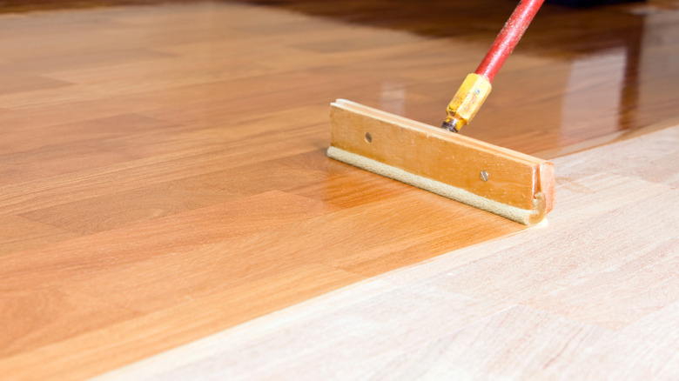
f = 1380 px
Q: Quick one: is the yellow connector @ (467, 102) under 5 cm wide?
(A) Yes
(B) No
A: (A)
Q: What's the depth to the wooden applicator block @ (443, 162)?
(A) 640 cm
(B) 162 cm
(C) 322 cm
(D) 81 cm
A: (B)
Q: ok so the wooden applicator block @ (443, 162) or the yellow connector @ (467, 102), which is the big one
(A) the wooden applicator block
(B) the yellow connector
A: (A)
